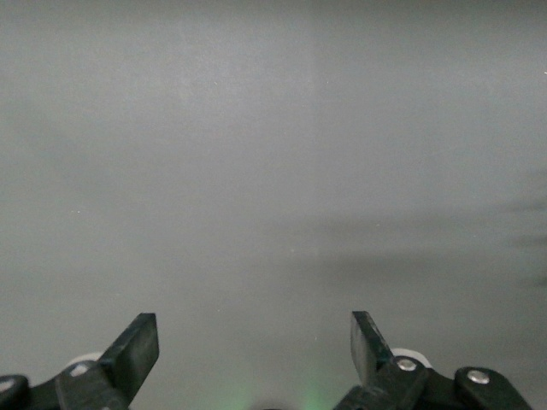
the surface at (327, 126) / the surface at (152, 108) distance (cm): 29.2
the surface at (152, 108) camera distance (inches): 21.6
